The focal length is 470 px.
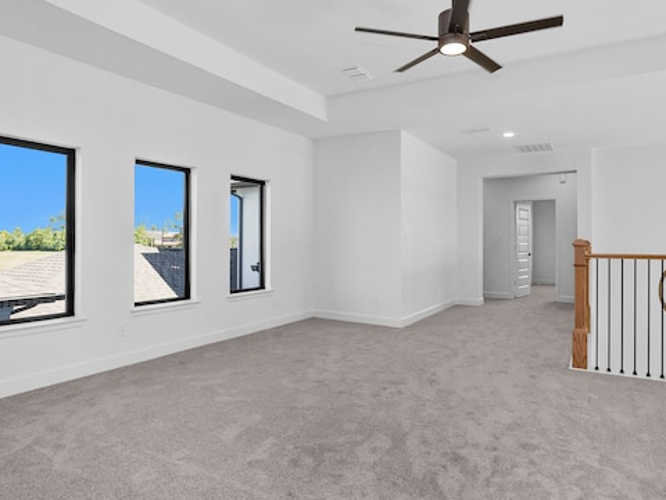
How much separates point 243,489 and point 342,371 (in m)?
1.98

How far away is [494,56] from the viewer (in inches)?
177

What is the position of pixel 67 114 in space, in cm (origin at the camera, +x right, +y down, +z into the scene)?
(-221, -113, 409)

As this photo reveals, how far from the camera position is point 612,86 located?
14.4 feet

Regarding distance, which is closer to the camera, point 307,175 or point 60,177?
point 60,177

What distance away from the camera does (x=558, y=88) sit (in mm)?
4470

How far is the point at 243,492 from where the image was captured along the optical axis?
7.20 ft

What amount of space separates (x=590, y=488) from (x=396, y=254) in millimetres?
4292

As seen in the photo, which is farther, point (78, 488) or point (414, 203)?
point (414, 203)

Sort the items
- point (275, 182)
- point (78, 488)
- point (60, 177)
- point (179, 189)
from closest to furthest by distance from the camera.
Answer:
point (78, 488)
point (60, 177)
point (179, 189)
point (275, 182)

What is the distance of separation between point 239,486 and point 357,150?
5.03 m

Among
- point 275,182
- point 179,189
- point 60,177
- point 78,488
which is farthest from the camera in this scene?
point 275,182

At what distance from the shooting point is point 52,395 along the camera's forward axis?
365cm

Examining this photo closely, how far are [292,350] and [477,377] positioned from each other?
1.95 meters

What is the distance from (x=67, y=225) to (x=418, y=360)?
3.36 m

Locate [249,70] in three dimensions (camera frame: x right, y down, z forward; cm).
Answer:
(-83, -181, 478)

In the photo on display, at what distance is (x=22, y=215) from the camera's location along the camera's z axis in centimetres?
401

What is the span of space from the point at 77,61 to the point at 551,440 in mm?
4601

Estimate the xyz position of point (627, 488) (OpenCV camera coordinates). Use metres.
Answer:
(1.36, 1.10, 2.08)

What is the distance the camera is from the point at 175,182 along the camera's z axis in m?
5.20

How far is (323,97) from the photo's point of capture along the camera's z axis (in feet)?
19.2

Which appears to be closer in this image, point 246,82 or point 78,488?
point 78,488

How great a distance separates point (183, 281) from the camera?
5234mm
